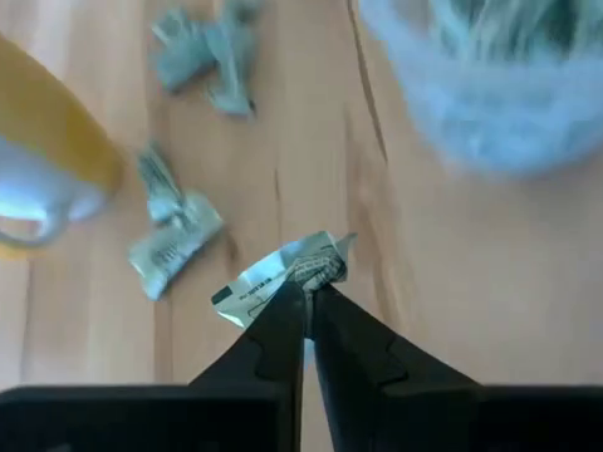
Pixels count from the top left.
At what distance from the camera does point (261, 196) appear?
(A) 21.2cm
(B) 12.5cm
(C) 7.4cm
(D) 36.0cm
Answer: (A)
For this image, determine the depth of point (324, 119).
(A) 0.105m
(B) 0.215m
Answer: (B)
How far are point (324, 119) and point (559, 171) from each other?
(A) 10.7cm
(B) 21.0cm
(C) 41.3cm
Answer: (A)
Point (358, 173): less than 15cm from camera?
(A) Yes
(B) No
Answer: (B)
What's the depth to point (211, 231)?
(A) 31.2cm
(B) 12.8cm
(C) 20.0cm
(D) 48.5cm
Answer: (C)
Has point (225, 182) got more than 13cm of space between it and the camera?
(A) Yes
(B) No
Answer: (A)
